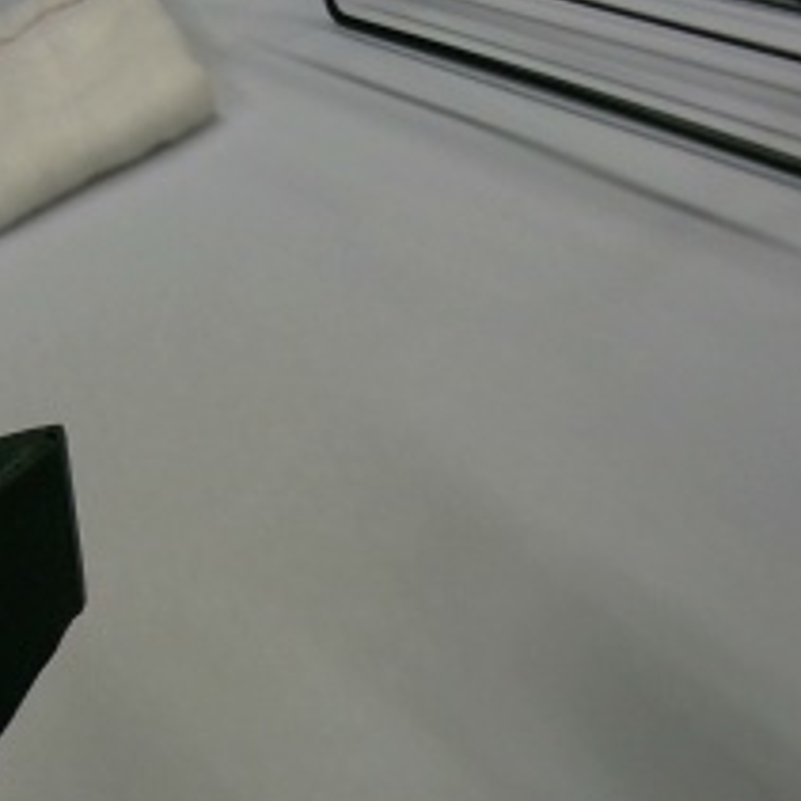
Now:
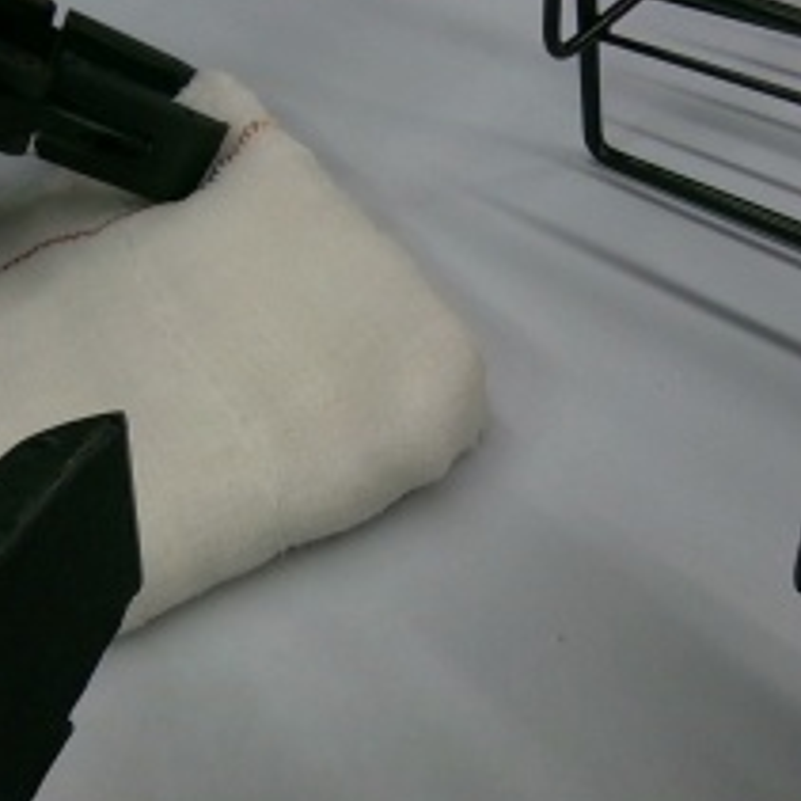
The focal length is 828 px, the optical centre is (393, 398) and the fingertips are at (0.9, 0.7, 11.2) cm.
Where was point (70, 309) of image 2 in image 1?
[1, 82]
